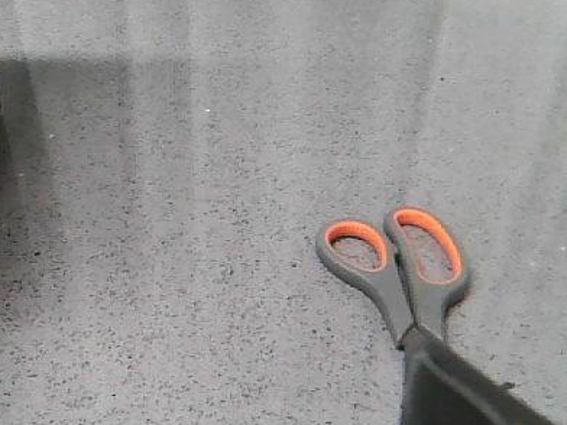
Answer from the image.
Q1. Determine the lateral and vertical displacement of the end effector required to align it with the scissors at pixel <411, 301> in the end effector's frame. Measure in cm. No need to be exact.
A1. right 12 cm, down 11 cm

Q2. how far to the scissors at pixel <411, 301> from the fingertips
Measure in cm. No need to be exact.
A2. 27 cm

